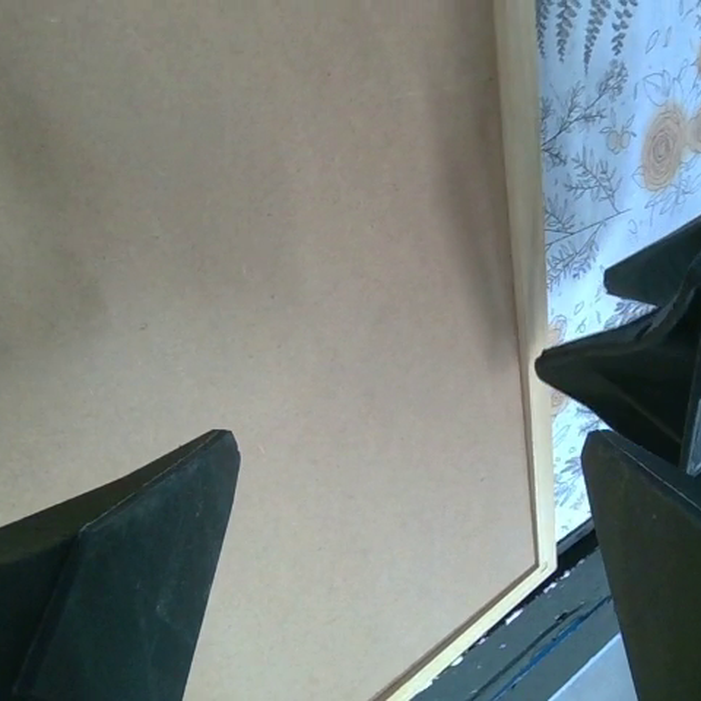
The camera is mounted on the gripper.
Can you confirm the board at pixel (167, 227) lies to the right of the end effector?
Answer: no
Please estimate how far the fern-print cloth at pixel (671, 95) lies ahead of the gripper tips along its pointing axis.
Answer: 23.1 cm
Checking alignment with the fern-print cloth: does the arm go left or right?
Answer: right
If the end effector travels 10 cm straight along where it's pointed, does it stop short of the board at pixel (167, 227)?
Answer: no
